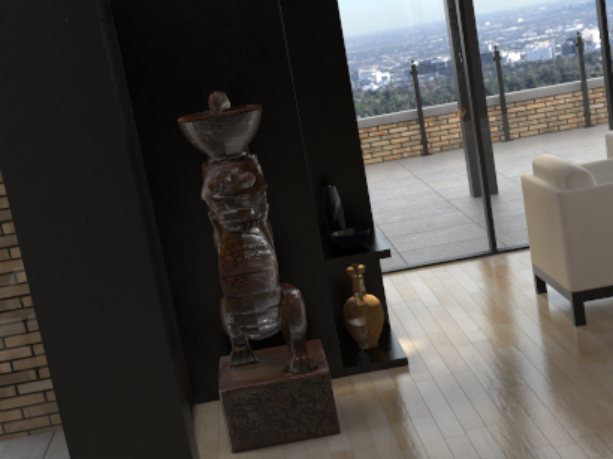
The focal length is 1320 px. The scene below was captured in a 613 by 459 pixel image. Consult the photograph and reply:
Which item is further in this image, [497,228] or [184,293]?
[497,228]

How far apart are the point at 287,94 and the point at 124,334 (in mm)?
1848

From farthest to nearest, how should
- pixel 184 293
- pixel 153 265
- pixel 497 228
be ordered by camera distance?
pixel 497 228 → pixel 184 293 → pixel 153 265

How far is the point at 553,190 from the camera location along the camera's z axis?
7208 millimetres

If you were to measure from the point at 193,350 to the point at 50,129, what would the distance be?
1962 millimetres

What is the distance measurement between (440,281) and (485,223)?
833 millimetres

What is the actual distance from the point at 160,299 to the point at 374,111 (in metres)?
4.24

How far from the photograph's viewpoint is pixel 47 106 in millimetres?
5292

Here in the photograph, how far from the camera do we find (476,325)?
7.62 meters

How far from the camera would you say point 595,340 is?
270 inches

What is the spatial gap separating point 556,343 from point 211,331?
1824mm

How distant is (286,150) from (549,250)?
5.66ft

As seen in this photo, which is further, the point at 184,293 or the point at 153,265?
the point at 184,293

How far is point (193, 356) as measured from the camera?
694 centimetres

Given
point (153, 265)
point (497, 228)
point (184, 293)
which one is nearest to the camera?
point (153, 265)

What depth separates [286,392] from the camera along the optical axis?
236 inches

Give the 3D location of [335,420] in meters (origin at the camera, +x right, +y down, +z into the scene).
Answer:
(0.13, 0.88, 6.02)

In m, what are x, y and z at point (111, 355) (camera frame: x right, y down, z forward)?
(-0.80, 0.52, 5.44)

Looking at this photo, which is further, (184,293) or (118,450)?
(184,293)

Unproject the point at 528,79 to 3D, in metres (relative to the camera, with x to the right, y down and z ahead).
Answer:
(1.57, -1.05, 9.48)

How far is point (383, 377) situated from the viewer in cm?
686

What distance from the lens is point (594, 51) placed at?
9477 mm

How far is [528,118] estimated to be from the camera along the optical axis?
9517mm
